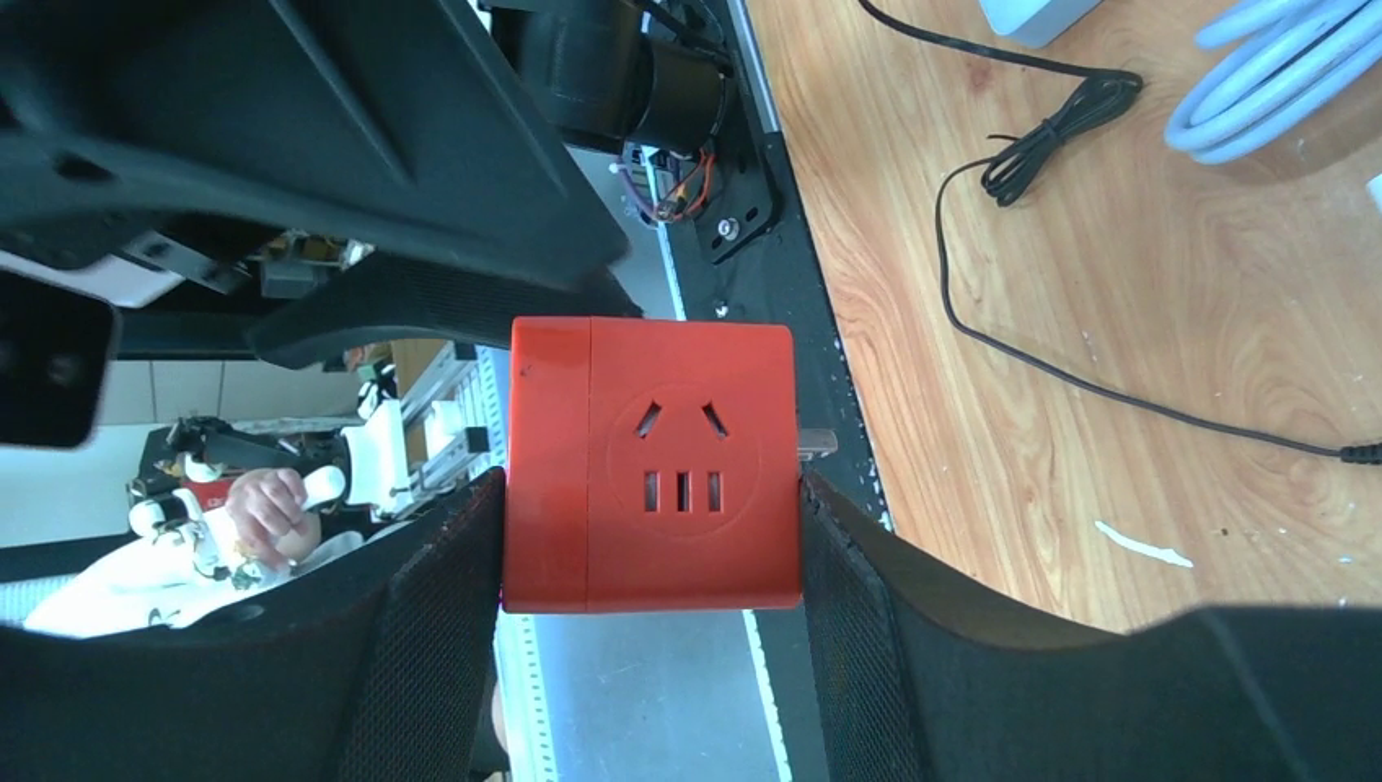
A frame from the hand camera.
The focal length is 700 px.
(1) Please work out how wide the red cube adapter is.
1) 1.8 centimetres 2) 5.5 centimetres 3) 3.1 centimetres 4) 1.0 centimetres
Solution: 2)
(2) At what distance from the camera does the red cube adapter appear?
1) 13.1 centimetres 2) 23.0 centimetres 3) 7.5 centimetres 4) 4.3 centimetres
Solution: 1)
